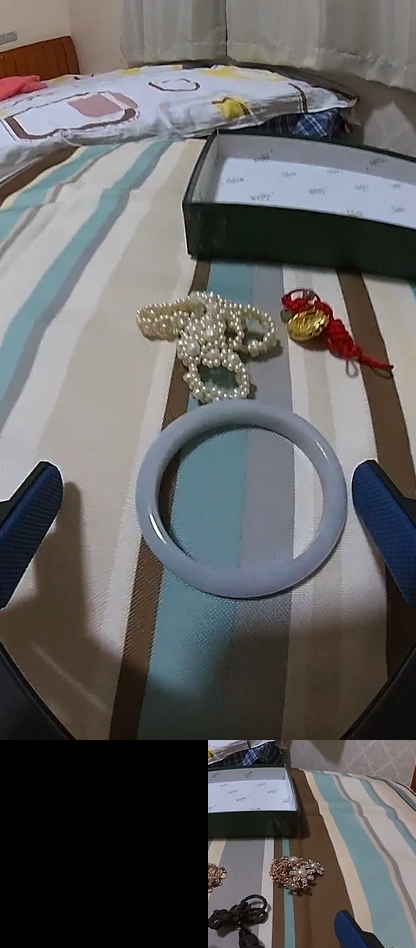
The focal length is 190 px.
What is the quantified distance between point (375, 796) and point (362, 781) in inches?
2.61

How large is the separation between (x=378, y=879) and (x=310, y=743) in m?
0.90

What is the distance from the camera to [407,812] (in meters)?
0.34

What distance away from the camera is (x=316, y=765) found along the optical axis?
3.136 ft

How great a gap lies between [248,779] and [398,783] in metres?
0.43

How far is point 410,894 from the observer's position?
178 mm

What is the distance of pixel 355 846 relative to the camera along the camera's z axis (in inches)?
8.88

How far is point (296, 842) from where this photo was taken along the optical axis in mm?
217

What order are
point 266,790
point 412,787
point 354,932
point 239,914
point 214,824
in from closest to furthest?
point 354,932
point 239,914
point 214,824
point 266,790
point 412,787

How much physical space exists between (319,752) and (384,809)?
70.4 centimetres

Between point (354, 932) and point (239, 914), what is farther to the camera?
point (239, 914)

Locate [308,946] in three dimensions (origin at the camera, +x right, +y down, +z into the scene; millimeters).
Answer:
(1, 73, 124)

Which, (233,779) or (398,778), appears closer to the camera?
(233,779)

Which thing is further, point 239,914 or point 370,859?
point 370,859

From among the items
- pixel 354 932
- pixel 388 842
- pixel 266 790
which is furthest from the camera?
pixel 266 790

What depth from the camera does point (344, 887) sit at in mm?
174

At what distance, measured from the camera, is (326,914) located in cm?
14.8

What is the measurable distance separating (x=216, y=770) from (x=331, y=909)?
35.1 centimetres

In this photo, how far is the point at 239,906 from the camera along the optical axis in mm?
130

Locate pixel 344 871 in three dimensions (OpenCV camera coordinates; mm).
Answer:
(34, 27, 189)

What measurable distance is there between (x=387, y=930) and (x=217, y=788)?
0.36 metres

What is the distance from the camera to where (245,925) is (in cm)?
12.8

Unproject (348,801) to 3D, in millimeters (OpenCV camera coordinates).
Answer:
(65, -71, 320)
